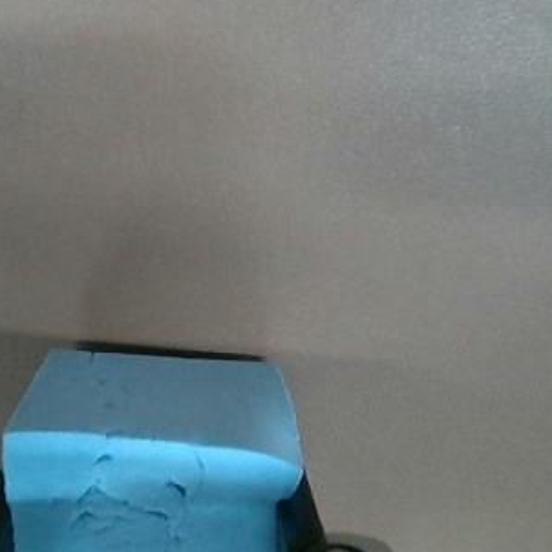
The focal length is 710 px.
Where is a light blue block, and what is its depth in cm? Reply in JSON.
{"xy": [150, 465], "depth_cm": 13.4}
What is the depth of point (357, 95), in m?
0.178
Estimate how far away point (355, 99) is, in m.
0.178
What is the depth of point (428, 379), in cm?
19.6
